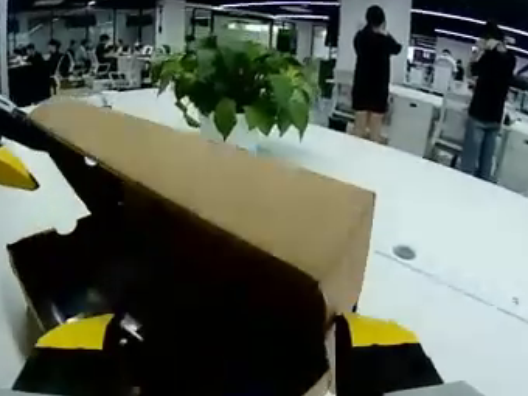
Q1. From this vantage point, how far off is the surface at <322, 27>?
A1. 5462mm.

Q2. At what distance from the camera does the surface at <225, 66> appear?
A2. 605mm.

Q3. how far away is the surface at <120, 156> from the camera in this shot
A3. 170mm.

Q4. How far off is the surface at <212, 7> from the surface at <7, 234>?
A4. 6373mm.

Q5. Can you see whether the surface at <53, 127> or the surface at <212, 7> is farther from the camera?
A5. The surface at <212, 7>.

